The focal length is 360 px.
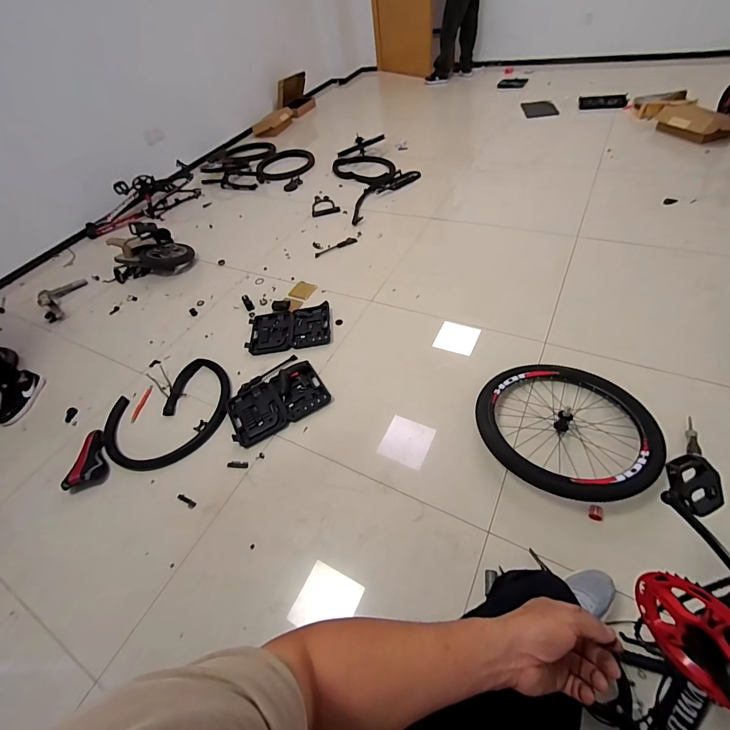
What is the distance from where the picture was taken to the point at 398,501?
1.117 meters

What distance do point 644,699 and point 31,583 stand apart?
5.312ft

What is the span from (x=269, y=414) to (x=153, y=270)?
138.7 centimetres

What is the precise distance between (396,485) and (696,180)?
7.578ft

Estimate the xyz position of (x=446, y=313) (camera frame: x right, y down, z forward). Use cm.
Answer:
(35.7, -22.5, 158.9)

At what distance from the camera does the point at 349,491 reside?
1.161 metres

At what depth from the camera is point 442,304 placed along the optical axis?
164.6 centimetres

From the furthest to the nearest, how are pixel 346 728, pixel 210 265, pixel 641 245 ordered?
pixel 210 265 → pixel 641 245 → pixel 346 728

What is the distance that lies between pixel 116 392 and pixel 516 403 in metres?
1.607

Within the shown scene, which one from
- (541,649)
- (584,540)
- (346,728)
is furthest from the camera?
(584,540)

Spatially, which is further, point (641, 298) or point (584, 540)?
point (641, 298)

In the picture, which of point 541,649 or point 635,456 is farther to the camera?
point 635,456

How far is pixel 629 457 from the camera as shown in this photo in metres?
1.034

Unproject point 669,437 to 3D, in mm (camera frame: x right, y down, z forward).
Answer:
(947, 226, 1129)

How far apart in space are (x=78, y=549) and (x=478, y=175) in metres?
2.868

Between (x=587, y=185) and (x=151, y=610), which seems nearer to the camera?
(x=151, y=610)

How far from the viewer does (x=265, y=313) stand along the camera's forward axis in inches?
69.71

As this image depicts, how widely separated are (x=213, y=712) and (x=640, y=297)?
1.926 metres

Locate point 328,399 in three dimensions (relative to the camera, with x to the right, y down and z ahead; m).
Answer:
(-0.139, 0.132, 1.391)

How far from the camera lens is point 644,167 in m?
2.133

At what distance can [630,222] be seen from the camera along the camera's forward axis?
1.864 metres

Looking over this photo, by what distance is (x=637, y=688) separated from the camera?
0.779 m

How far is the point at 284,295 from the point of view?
1.863 metres
